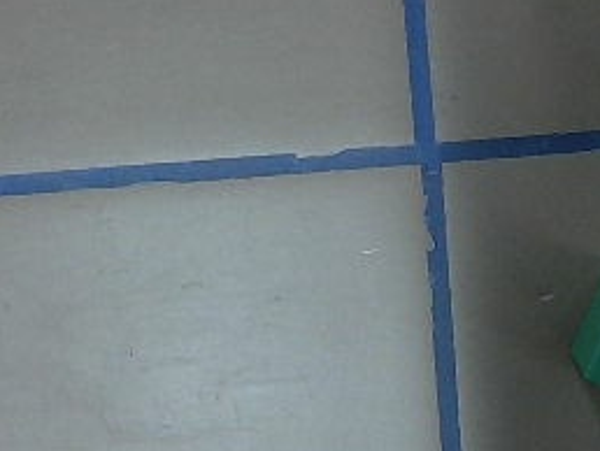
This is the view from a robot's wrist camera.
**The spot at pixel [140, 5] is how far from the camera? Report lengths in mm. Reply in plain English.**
511 mm from the camera.

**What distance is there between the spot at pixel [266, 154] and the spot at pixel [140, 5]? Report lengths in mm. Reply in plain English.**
Straight line: 90 mm.

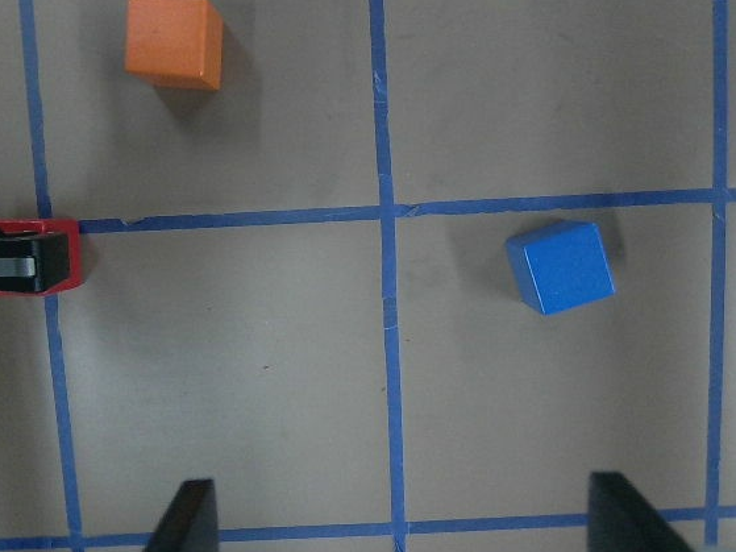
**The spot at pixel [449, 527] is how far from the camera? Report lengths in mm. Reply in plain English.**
466 mm from the camera.

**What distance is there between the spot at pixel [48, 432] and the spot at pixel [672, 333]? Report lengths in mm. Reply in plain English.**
Straight line: 465 mm.

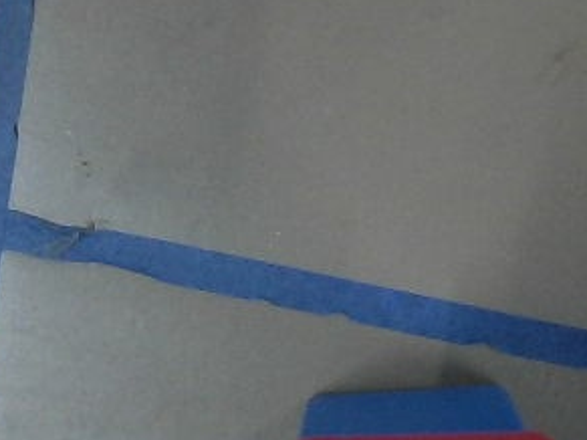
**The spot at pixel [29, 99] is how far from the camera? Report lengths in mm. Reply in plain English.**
222 mm from the camera.

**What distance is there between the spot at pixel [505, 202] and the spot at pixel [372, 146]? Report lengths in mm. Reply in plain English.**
Straight line: 34 mm.

